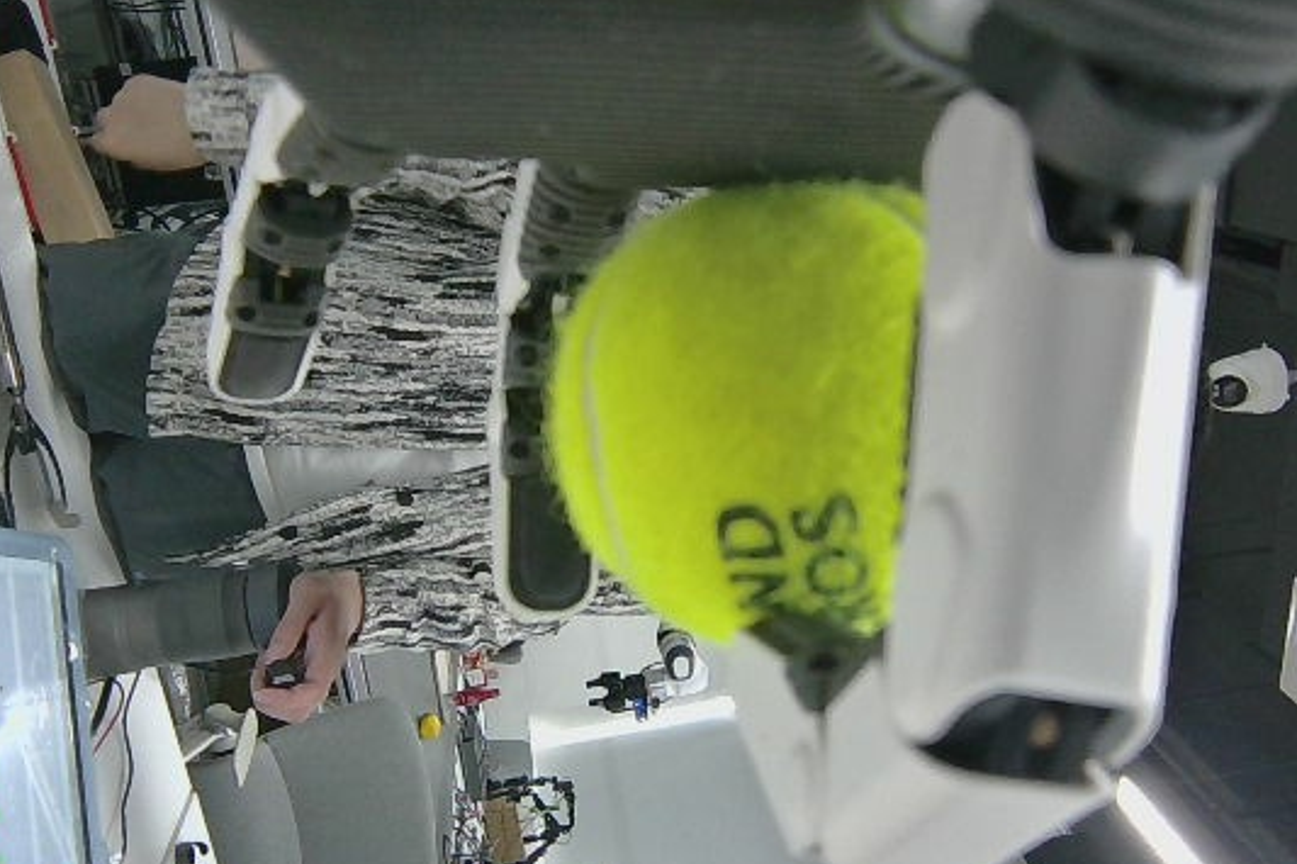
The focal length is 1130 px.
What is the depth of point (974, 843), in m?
0.083
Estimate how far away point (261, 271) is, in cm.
18.7
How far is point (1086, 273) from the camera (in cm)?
6.8
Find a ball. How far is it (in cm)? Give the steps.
Pixel: (731, 363)
Endpoints: (707, 637), (748, 191)
Size in the image = sqrt((748 - 707)^2 + (637 - 191)^2) = 448 px
True size: about 4.3 cm
Distance = focal length * true size / size in the image = 1130 * 4.3 / 448 = 10.8 cm
